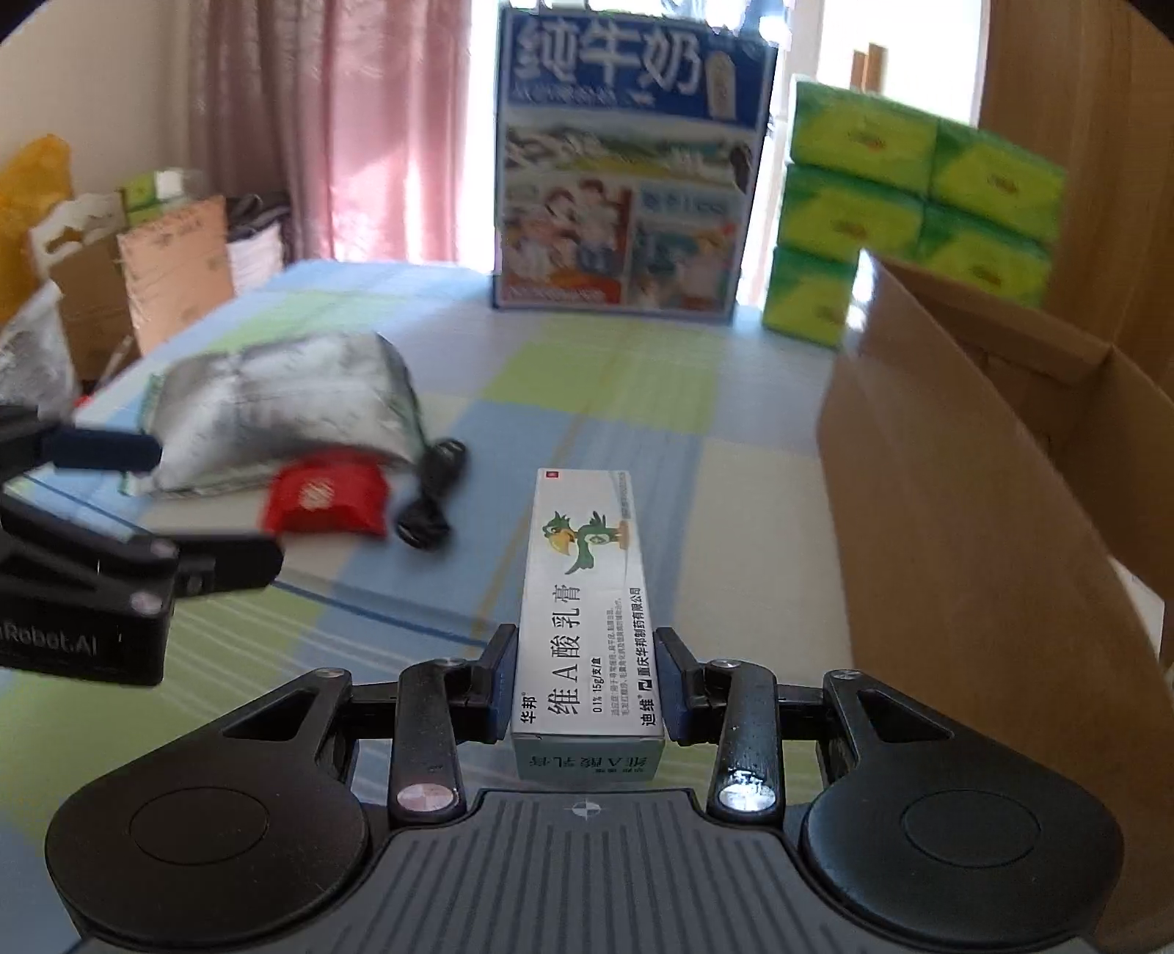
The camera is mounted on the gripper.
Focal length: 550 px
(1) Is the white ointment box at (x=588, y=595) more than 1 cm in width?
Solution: Yes
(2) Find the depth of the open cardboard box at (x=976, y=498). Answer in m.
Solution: 0.128 m
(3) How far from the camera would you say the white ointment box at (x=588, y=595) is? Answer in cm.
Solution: 14.1 cm
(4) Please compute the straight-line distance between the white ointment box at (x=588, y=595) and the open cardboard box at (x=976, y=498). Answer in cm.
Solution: 11.4 cm
